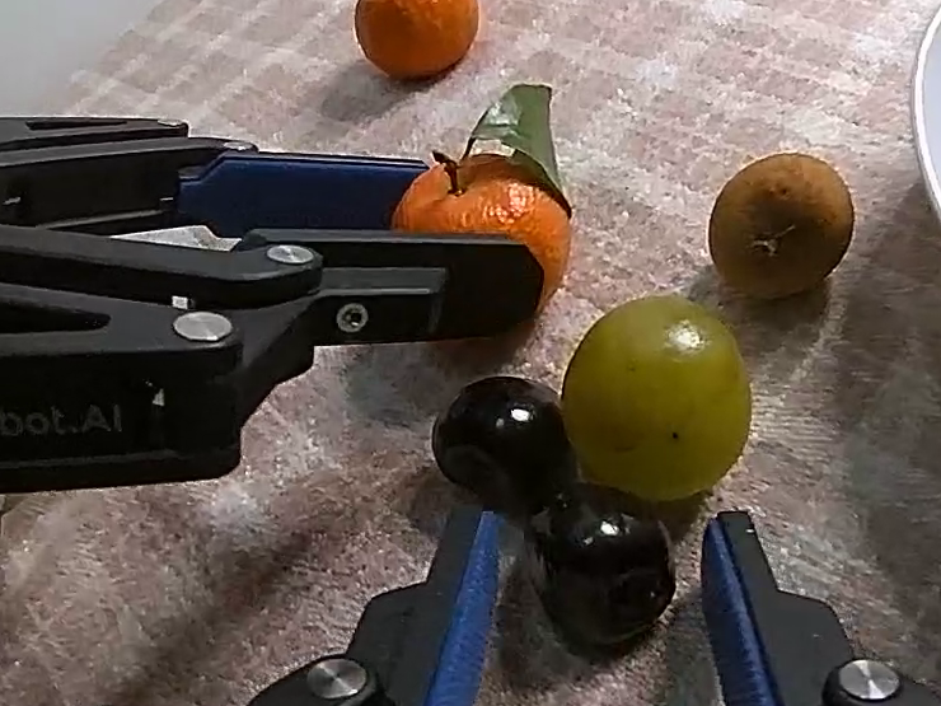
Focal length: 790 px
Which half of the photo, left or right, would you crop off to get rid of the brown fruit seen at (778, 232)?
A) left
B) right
B

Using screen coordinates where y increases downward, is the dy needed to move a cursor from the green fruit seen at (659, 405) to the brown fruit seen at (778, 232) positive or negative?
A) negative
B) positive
A

